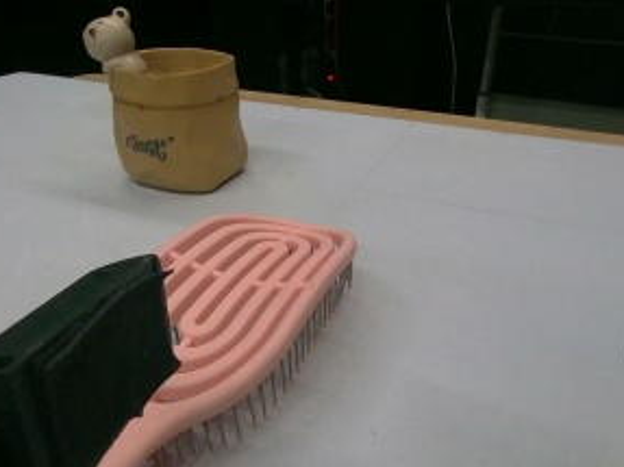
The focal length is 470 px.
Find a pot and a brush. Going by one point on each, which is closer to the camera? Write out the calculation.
Pot: pixel (175, 118), depth ~ 27.8 cm
Brush: pixel (244, 292), depth ~ 16.8 cm
Compare the depths: 16.8 < 27.8
Answer: brush
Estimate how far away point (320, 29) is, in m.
1.878
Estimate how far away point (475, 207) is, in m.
0.294
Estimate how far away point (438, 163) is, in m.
0.352
